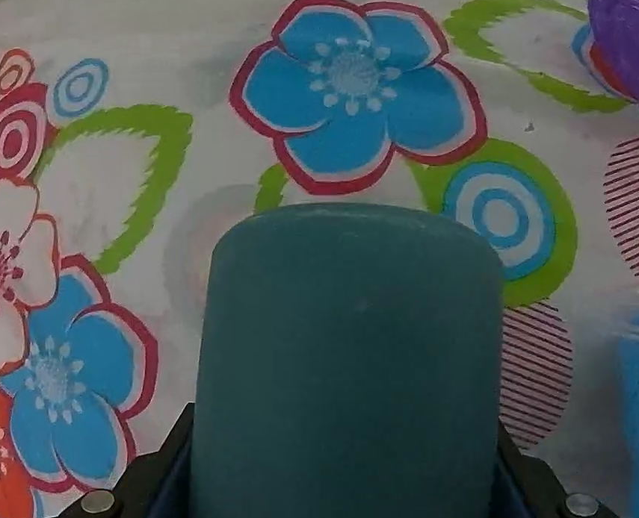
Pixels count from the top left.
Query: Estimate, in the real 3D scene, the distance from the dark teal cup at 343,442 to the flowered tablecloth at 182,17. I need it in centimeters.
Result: 16.4 centimetres
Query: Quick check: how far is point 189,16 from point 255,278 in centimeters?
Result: 13.1 centimetres
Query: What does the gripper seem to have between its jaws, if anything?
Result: a smooth teal, cup-like object
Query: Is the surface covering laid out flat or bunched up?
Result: It is laid out flat.
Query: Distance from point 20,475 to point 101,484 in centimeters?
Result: 3.8 centimetres
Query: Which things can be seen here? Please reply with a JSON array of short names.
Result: ["flowered tablecloth", "teal cup-like object", "purple object", "black gripper parts"]
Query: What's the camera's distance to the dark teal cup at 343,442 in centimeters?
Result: 7.2 centimetres
